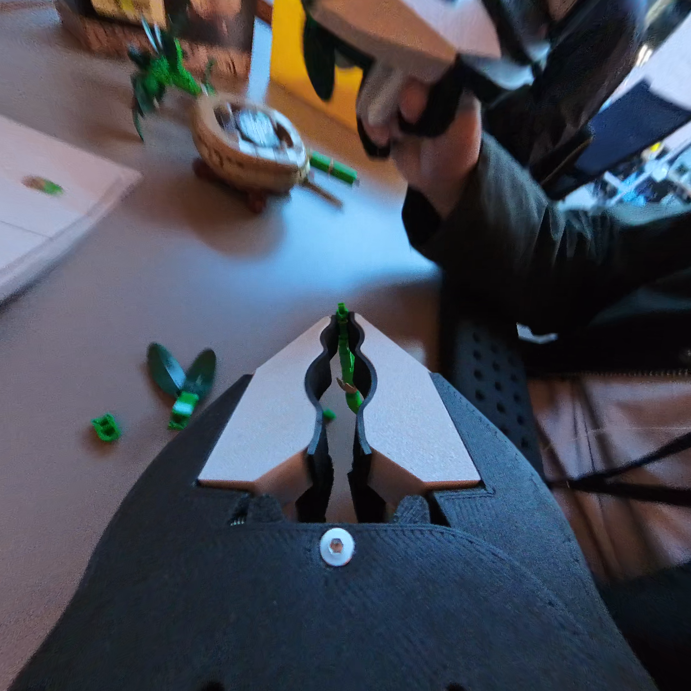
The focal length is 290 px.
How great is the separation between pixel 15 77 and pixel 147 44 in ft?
0.46

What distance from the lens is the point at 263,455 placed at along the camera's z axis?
7.0 cm

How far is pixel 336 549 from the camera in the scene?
0.05m

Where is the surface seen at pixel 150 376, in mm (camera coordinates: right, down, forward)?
(-114, 18, 169)

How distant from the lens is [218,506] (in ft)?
0.20

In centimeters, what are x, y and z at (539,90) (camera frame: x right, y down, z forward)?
(52.7, -69.1, 78.6)

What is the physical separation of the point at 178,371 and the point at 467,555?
17.5cm

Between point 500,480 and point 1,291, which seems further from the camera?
point 1,291

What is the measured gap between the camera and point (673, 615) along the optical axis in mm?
179

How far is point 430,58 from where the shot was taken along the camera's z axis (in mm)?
124

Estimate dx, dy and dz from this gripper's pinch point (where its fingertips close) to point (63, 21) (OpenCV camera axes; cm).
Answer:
(-28.9, -31.8, 14.5)

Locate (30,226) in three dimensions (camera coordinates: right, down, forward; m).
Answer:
(-0.197, -0.074, 0.181)

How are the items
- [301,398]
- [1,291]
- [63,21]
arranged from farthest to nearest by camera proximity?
[63,21]
[1,291]
[301,398]

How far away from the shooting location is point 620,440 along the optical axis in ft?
0.82

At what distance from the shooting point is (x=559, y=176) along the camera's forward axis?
1016 mm

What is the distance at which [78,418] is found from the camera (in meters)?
0.15

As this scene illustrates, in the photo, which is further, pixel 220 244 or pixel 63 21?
pixel 63 21

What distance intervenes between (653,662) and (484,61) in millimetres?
350

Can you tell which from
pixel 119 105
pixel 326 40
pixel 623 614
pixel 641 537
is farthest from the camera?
pixel 119 105

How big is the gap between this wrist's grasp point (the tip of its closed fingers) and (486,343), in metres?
0.19

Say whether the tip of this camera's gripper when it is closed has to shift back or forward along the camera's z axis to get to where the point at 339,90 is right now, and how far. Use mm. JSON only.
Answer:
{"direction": "forward", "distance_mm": 277}

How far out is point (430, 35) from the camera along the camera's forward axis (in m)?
0.12

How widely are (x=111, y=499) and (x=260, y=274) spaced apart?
0.568 feet

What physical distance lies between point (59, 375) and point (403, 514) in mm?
187

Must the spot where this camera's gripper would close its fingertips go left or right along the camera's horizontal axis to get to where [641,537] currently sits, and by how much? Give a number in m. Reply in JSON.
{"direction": "right", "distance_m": 0.230}

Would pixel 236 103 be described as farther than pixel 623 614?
Yes

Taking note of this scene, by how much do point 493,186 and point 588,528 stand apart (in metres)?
0.31
